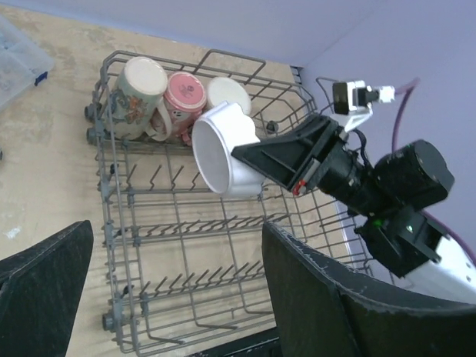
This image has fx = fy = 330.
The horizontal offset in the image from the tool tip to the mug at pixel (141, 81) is 7 centimeters left.
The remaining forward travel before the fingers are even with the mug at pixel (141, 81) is 38 centimeters.
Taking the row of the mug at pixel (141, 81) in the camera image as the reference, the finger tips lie below it.
